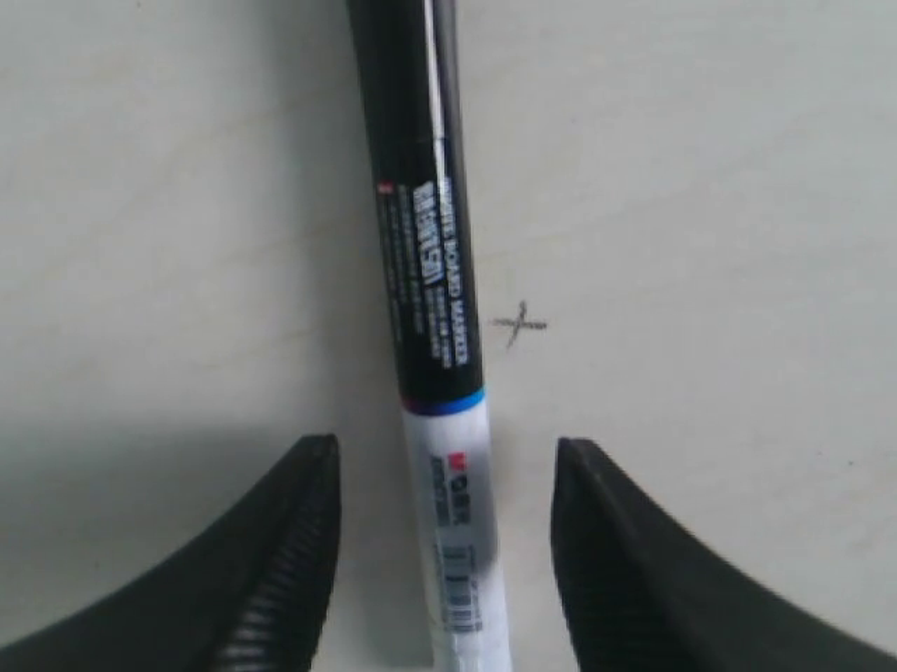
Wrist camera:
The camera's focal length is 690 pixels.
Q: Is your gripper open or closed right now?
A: It's open.
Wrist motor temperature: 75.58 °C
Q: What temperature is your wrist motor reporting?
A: 75.58 °C
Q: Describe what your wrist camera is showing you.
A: A black and white whiteboard marker lies on a pale, wood-like surface, with a blue band where its two colours meet. A small dark cross is drawn on the surface to the right of it. Two dark gripper fingers reach in from the bottom, one on each side of the marker.
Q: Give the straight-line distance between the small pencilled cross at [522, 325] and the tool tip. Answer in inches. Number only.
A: 1.2
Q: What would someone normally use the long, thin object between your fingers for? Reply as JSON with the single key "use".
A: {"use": "writing on a whiteboard"}
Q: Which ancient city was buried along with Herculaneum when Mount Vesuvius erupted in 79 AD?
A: Pompeii
